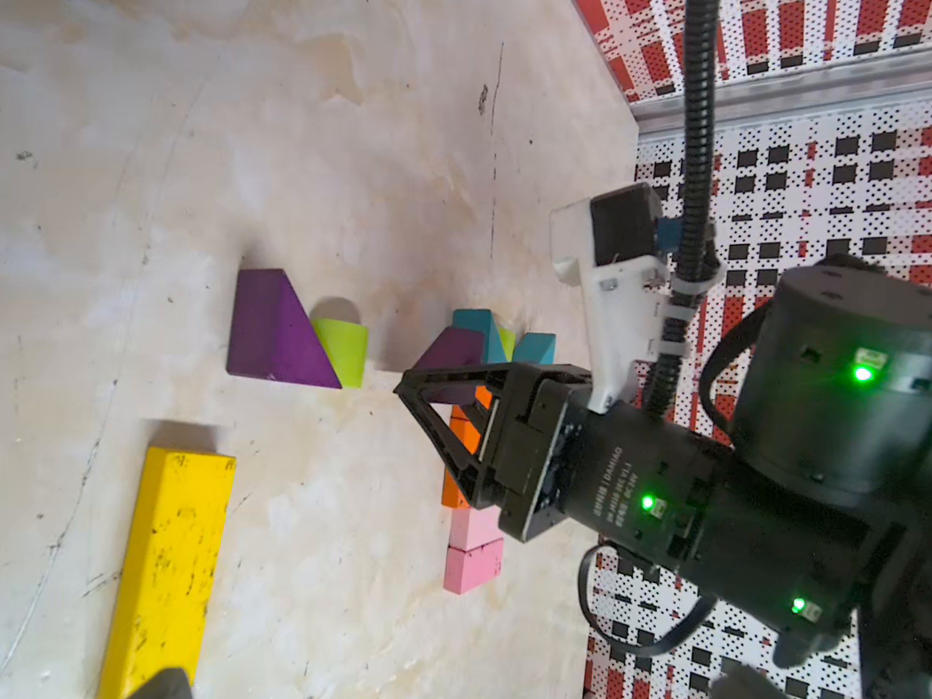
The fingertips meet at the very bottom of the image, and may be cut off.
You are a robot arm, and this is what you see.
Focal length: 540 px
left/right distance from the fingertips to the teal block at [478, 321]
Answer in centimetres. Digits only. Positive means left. -1.8
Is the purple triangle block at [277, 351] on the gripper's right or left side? left
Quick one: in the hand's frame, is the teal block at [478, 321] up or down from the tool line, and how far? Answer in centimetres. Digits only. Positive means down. 3.2
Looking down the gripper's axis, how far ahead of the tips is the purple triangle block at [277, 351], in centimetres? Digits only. 13.5
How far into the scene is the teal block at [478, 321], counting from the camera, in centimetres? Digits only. 35.4
